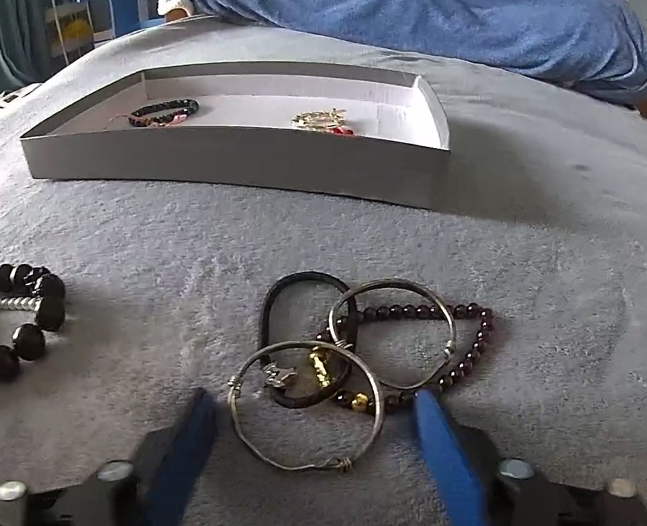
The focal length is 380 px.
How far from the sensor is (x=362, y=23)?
846 millimetres

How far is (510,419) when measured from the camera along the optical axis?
4.40 inches

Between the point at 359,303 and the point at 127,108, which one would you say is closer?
the point at 359,303

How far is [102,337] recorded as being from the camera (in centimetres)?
13.0

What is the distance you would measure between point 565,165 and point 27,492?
41.2 centimetres

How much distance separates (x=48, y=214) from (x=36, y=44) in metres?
2.164

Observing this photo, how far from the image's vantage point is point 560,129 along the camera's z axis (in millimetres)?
407

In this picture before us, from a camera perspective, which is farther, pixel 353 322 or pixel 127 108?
pixel 127 108

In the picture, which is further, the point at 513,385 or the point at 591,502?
the point at 513,385

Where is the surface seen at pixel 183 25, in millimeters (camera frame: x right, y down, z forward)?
(-346, -613, 791)

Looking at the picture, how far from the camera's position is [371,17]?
83.4 centimetres

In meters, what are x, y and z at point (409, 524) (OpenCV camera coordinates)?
(0.024, 0.071, 0.085)

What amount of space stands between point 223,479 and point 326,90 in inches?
13.59

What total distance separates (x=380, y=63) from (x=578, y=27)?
0.612 m

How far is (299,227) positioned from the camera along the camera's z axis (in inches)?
7.43

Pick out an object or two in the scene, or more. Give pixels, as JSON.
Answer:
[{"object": "small-bead bracelet", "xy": [477, 349]}]

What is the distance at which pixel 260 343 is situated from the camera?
133 millimetres

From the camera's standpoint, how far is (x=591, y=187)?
10.76 inches
